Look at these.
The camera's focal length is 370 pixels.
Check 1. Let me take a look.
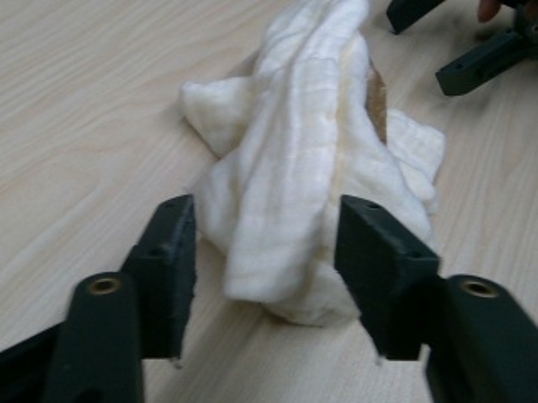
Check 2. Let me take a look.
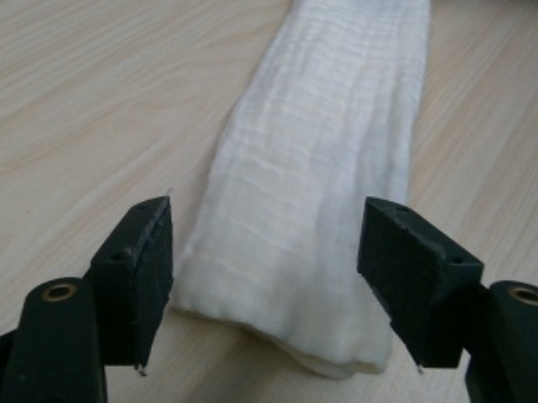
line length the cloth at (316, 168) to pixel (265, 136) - 2.7 cm.
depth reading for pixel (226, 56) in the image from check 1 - 22.3 cm.
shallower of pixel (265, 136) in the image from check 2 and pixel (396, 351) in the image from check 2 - Pixel (396, 351) in the image from check 2.
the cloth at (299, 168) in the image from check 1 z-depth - 10.6 cm.
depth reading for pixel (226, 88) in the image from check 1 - 17.5 cm.
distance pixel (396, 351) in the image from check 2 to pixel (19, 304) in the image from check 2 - 13.1 cm.
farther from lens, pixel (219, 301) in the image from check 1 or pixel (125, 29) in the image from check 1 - Pixel (125, 29) in the image from check 1.
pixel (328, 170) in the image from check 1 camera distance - 10.6 cm.
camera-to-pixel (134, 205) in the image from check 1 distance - 15.6 cm.
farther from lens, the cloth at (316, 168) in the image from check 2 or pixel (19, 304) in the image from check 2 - The cloth at (316, 168) in the image from check 2.
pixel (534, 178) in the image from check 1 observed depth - 22.0 cm.
